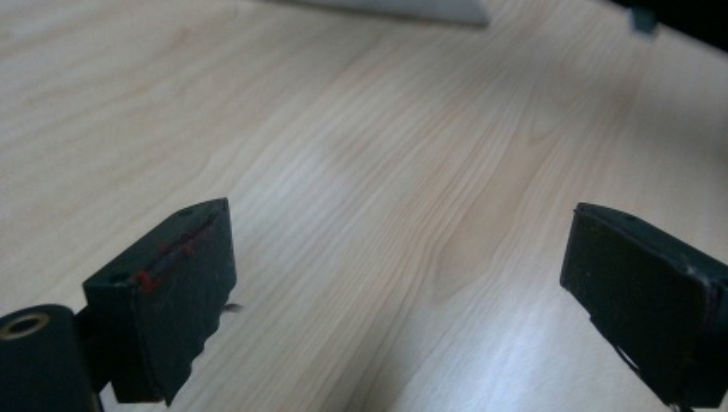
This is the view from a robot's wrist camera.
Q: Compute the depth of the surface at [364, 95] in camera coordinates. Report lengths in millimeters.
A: 232
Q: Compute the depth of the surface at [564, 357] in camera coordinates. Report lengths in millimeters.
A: 157
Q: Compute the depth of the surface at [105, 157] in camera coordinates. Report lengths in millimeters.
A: 180
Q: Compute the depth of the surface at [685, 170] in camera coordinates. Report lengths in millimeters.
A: 237
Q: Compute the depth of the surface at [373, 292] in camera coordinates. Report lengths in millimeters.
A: 161
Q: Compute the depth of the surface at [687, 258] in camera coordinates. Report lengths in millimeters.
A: 66
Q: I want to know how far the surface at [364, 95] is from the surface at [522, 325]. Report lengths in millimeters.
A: 156
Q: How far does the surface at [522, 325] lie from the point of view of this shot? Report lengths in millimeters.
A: 162
